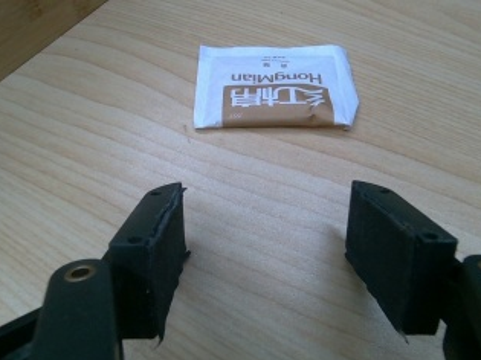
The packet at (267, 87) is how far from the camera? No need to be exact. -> Roughly 0.14 m.
